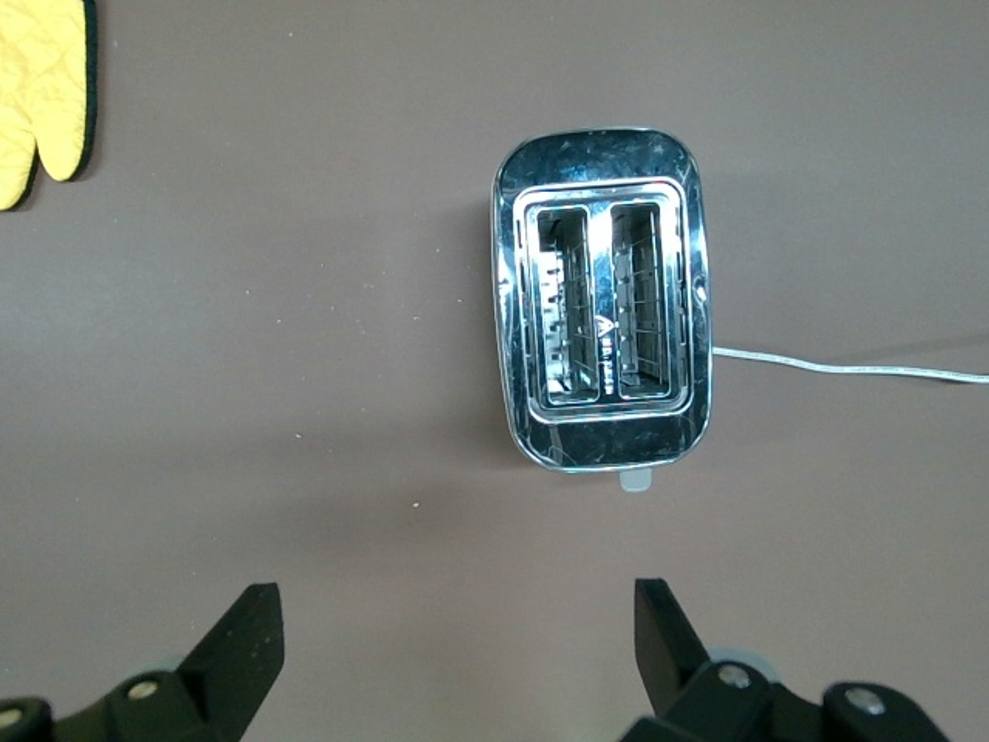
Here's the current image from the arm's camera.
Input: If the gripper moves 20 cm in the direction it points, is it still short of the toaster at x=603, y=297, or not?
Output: yes
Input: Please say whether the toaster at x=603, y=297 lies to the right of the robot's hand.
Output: yes
